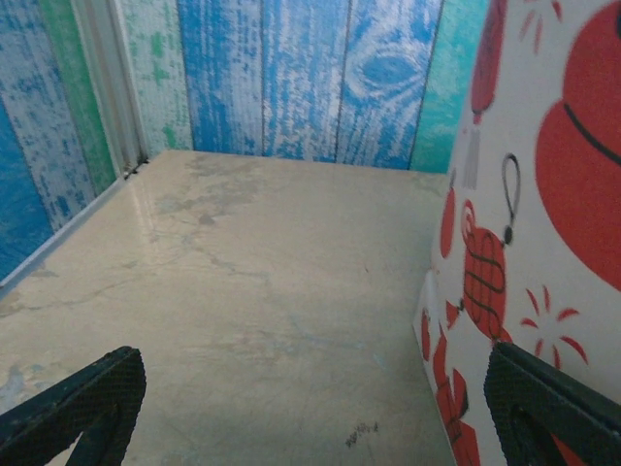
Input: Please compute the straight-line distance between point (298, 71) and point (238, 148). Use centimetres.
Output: About 12.6 cm
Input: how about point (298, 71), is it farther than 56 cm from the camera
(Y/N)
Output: N
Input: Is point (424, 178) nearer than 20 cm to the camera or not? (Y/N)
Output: N
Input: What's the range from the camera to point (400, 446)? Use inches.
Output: About 7.8 in
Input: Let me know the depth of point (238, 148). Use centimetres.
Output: About 49.9 cm
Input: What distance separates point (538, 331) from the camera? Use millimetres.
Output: About 99 mm
